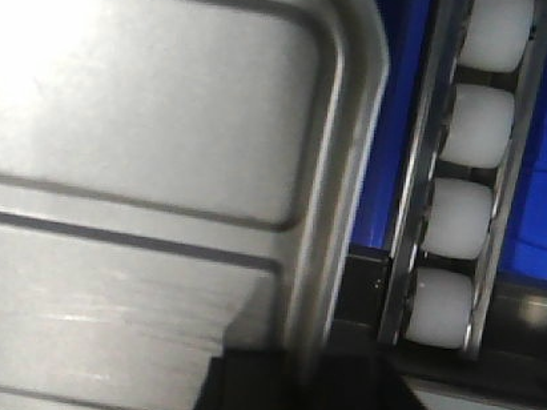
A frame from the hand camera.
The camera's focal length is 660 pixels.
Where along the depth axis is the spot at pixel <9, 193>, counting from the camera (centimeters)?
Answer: 12.1cm
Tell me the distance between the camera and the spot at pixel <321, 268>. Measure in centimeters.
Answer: 11.7cm
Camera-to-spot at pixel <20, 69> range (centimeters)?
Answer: 11.6cm
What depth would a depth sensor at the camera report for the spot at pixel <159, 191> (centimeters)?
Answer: 12.0cm
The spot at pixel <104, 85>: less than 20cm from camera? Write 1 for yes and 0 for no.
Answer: 1
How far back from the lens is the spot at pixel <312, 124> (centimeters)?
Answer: 11.5cm
